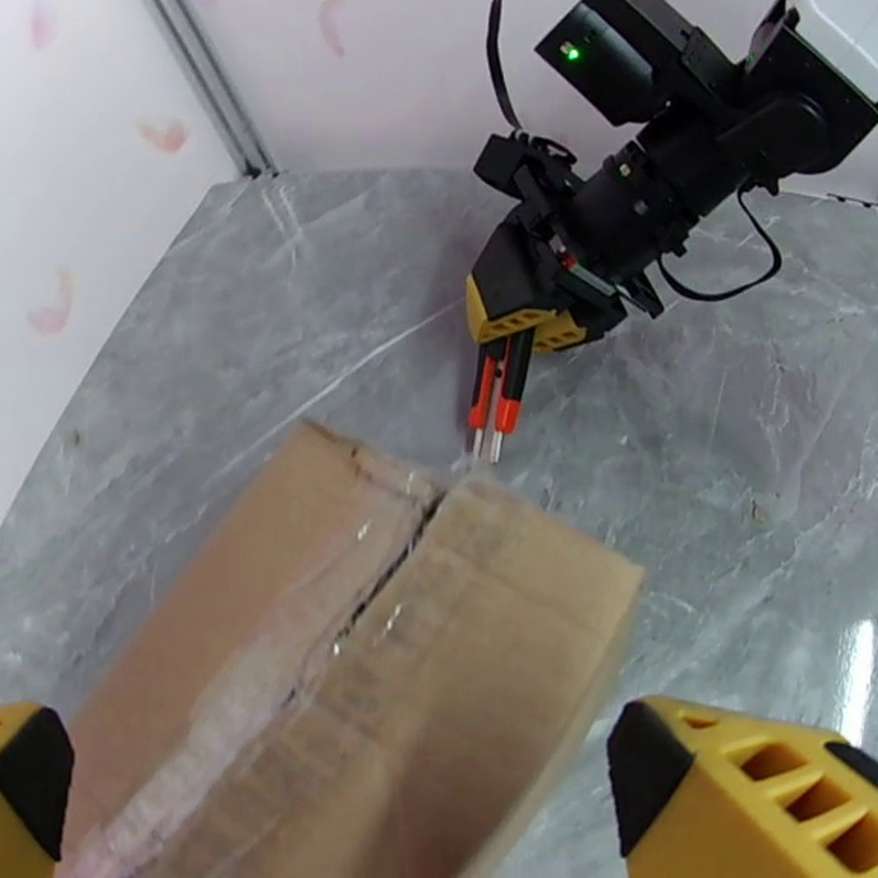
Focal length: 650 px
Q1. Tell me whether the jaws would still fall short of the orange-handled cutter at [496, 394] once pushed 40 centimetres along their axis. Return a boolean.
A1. False

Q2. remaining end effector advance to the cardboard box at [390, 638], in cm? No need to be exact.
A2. The cardboard box at [390, 638]: 6 centimetres.

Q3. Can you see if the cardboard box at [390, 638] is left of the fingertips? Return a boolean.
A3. False

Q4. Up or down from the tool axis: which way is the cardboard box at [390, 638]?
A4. In gripper coordinates, pointing straight at the cardboard box at [390, 638] requires the gripper to move down.

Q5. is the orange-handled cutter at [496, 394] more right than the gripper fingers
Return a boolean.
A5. True

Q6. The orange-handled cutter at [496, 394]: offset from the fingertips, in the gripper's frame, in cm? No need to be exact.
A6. Move 9 centimetres right, 7 centimetres down and 28 centimetres forward.

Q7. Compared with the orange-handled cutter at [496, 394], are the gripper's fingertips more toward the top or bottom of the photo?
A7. The gripper's fingertips are closer to the bottom edge than the orange-handled cutter at [496, 394].

